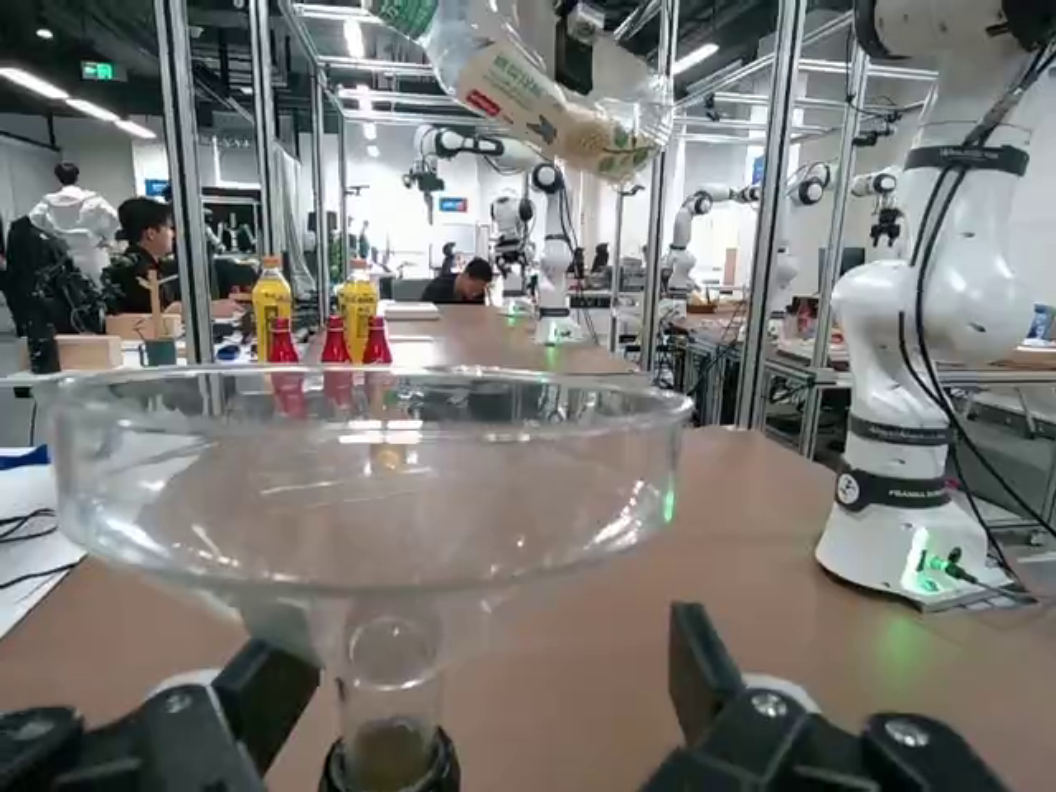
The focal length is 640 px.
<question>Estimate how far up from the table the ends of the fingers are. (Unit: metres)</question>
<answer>0.309 meters</answer>
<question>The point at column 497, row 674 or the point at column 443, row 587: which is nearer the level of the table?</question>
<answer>The point at column 497, row 674</answer>
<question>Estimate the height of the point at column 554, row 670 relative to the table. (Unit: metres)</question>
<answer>0.000 meters</answer>
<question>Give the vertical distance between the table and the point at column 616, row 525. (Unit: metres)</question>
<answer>0.352 meters</answer>
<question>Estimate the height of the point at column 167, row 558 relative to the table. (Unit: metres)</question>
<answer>0.353 meters</answer>
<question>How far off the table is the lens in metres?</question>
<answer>0.396 meters</answer>
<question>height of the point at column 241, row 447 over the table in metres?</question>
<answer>0.368 meters</answer>
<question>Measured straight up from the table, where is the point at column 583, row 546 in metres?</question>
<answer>0.350 meters</answer>
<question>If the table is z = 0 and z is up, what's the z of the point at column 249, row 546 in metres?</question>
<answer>0.355 meters</answer>
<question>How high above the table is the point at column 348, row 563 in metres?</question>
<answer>0.352 meters</answer>
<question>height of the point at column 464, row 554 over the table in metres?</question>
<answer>0.352 meters</answer>
